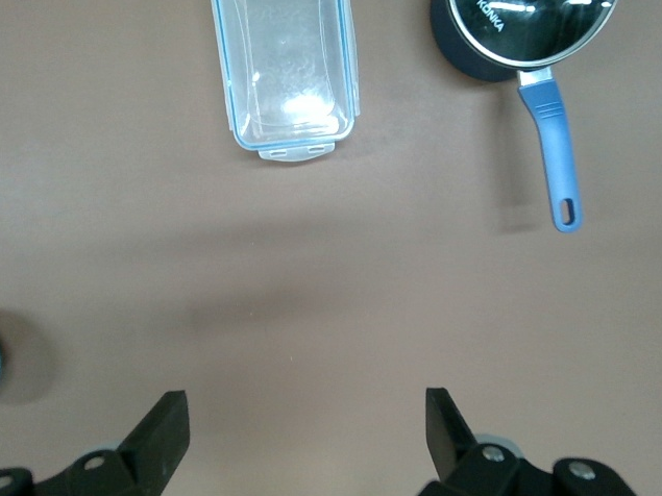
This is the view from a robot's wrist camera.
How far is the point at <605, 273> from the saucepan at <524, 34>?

about 32.3 cm

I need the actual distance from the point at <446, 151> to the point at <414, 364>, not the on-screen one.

about 28.3 cm

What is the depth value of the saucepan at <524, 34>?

about 40.8 cm

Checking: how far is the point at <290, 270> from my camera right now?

about 52.3 cm

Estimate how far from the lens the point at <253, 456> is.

about 57.2 cm

